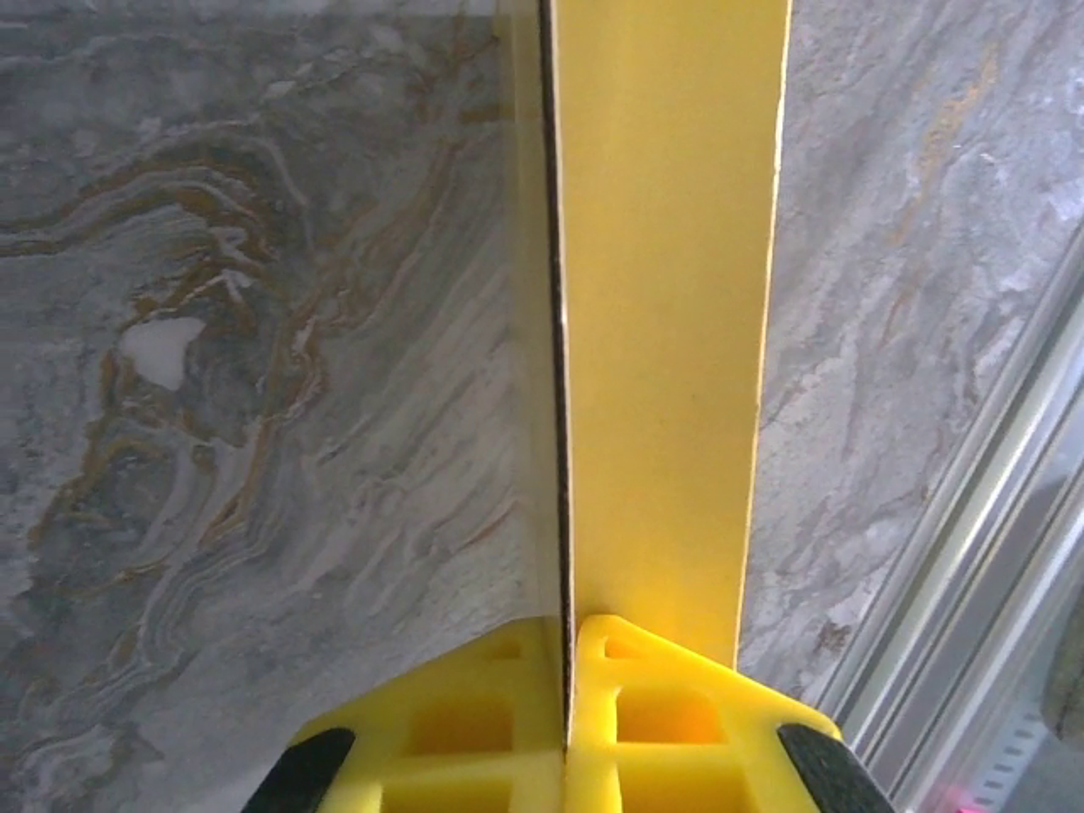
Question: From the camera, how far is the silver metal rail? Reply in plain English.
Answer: 305mm or so.

